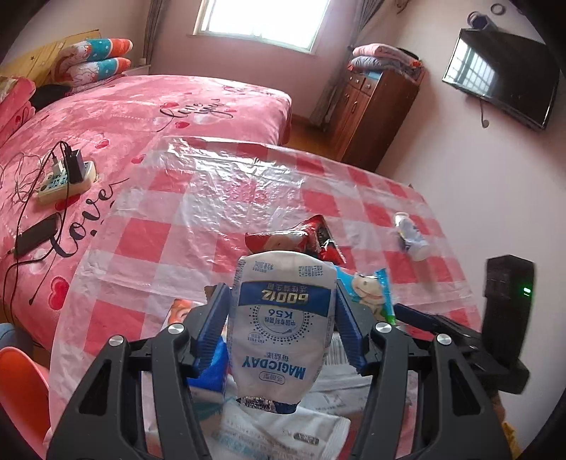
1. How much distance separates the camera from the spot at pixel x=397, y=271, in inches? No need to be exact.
11 in
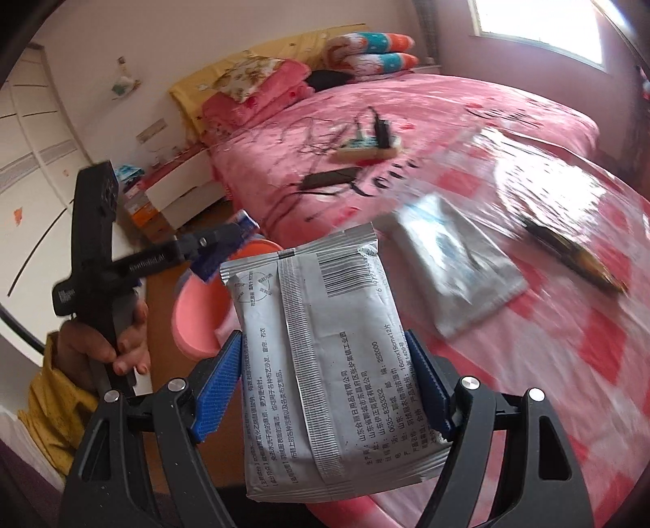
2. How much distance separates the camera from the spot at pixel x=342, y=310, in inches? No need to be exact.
4 in
